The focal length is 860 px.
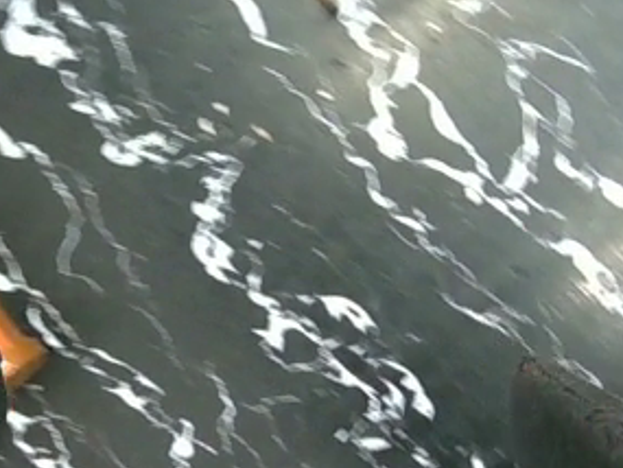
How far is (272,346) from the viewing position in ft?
1.453

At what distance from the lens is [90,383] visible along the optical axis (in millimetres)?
459

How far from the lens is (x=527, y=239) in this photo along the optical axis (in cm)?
42.2

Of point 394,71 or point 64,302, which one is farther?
point 64,302

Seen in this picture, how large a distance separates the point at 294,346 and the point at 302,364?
0.033 feet

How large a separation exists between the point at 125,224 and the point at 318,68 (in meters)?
0.128

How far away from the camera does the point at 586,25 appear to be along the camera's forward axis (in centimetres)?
41.1

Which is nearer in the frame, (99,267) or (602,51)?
(602,51)

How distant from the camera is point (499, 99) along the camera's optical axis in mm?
418

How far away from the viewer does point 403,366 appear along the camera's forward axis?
17.12 inches

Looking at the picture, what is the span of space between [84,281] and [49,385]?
63 millimetres

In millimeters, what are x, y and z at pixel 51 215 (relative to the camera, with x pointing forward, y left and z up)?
(454, 140, 10)

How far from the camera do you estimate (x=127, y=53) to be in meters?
0.442

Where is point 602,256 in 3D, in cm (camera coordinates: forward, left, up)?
(41.8, -13.8, -1.1)

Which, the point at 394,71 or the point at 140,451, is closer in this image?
the point at 394,71

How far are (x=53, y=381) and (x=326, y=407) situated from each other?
0.151 m

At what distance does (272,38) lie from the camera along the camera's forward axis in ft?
1.414

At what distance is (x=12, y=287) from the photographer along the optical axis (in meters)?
0.460

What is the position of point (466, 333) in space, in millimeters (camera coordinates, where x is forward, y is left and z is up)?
(429, -76, -50)

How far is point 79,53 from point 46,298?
132 mm

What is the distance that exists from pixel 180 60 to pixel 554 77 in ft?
0.602
